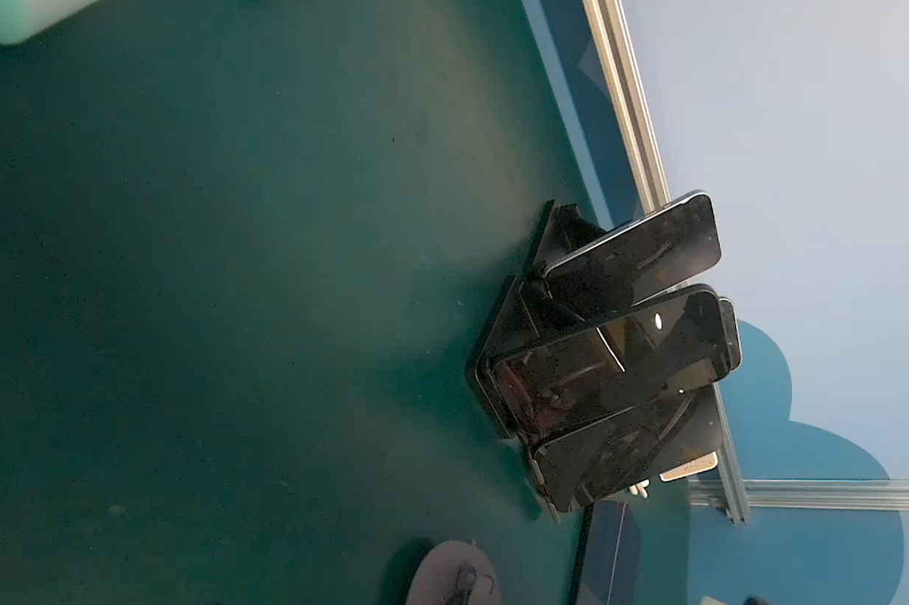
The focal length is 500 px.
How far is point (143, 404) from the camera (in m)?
0.16
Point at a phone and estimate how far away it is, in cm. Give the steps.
Location: (661, 248)
Opposite edges: (557, 300), (715, 223)
Apparent size = sqrt((715 - 557)**2 + (300 - 223)**2) = 176 px
True size ~ 13.7 cm
Distance = focal length * true size / apparent size = 500 * 13.7 / 176 = 38.9 cm
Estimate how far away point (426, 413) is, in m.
0.29
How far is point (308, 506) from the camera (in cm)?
21.4
